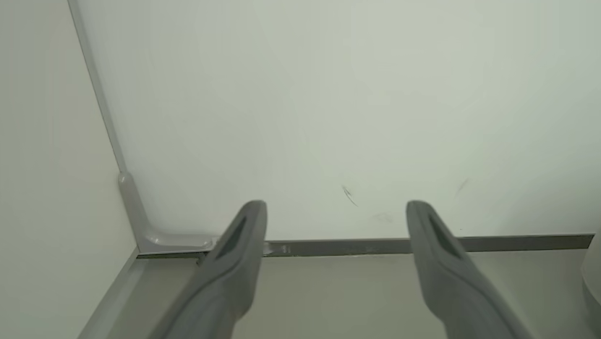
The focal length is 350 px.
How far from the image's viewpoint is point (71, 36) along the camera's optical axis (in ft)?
2.39

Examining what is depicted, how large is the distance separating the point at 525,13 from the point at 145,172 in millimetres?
905

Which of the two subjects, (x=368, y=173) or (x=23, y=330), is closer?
(x=23, y=330)

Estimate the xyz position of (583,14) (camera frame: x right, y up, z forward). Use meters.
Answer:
(0.562, 0.313, 0.632)

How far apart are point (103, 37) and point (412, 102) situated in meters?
0.65

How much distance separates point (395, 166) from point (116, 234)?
26.05 inches

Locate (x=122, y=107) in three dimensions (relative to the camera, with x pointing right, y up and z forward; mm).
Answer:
(-386, 135, 823)

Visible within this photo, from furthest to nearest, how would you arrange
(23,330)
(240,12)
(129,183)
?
(129,183) → (240,12) → (23,330)

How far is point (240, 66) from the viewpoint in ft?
2.49

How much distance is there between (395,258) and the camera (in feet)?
2.96

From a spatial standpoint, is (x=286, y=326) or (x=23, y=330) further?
(x=286, y=326)

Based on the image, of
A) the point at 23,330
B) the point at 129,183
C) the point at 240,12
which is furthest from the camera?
the point at 129,183

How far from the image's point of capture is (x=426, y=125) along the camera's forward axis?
77.1cm

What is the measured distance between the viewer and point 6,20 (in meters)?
0.58

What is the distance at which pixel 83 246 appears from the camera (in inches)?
28.75

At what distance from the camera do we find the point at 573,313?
69.4 cm

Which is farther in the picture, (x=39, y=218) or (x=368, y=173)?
(x=368, y=173)

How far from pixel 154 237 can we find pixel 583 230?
3.732 feet

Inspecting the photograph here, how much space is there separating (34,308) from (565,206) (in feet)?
3.80

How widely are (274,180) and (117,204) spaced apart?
36.0 centimetres

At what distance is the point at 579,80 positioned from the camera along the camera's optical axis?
27.05 inches

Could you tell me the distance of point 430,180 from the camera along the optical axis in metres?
0.83

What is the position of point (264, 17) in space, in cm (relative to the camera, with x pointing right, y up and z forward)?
(-6.8, 29.7, 71.3)
